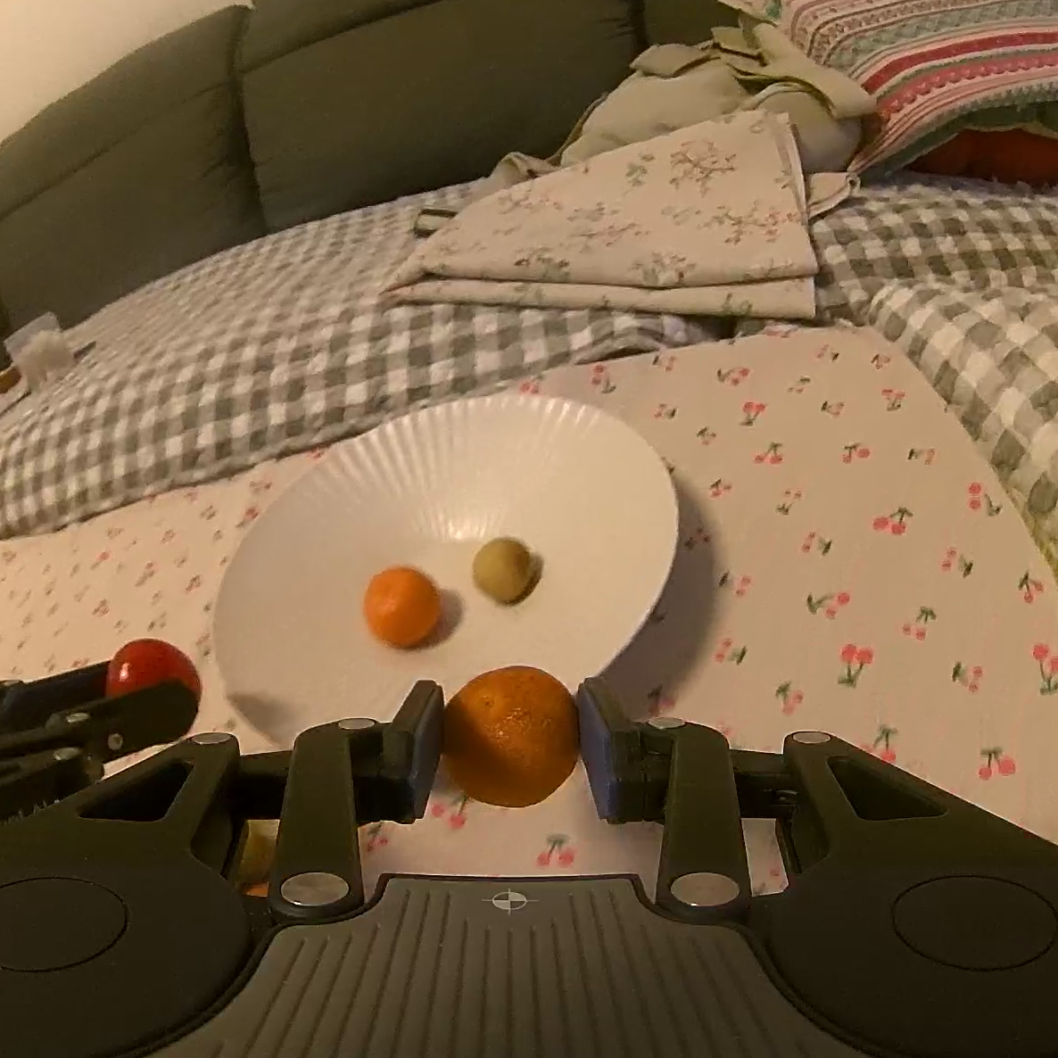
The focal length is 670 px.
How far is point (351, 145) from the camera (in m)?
0.774
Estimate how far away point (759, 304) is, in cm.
36.9
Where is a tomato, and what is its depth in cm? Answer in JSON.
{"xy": [170, 665], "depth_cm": 18.9}
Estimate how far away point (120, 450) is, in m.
0.468
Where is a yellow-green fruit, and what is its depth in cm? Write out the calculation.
Position in the image: (502, 567)
Opposite edges: (478, 551), (529, 585)
Apparent span = √((529 - 478)² + (585 - 551)²) = 61 px
Physical span ≈ 2.7 cm
Distance = focal length × physical span / apparent span = 670 × 2.7 / 61 = 29.7 cm
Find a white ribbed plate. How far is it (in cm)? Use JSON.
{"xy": [557, 475], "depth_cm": 31.8}
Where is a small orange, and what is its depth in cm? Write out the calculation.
Position in the image: (399, 604)
Opposite edges: (401, 566), (401, 647)
Apparent span = 647 - 566 = 81 px
Physical span ≈ 3.5 cm
Distance = focal length × physical span / apparent span = 670 × 3.5 / 81 = 29.0 cm
